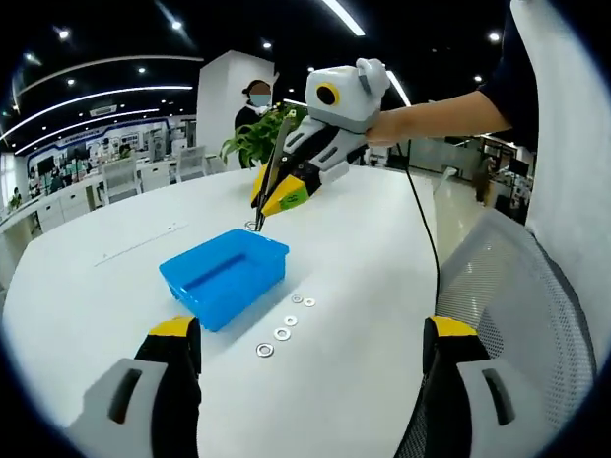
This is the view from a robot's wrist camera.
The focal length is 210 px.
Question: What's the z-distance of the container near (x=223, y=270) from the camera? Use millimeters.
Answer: Somewhere near 329 millimeters.

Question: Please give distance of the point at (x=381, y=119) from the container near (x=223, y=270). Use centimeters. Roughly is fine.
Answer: ~33 centimeters

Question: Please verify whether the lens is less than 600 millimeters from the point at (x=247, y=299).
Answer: Yes

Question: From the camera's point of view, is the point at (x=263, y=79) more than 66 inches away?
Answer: Yes

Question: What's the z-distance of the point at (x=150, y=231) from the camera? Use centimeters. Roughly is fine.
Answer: About 44 centimeters.

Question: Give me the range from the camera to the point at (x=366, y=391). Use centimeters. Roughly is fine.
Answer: Roughly 15 centimeters.

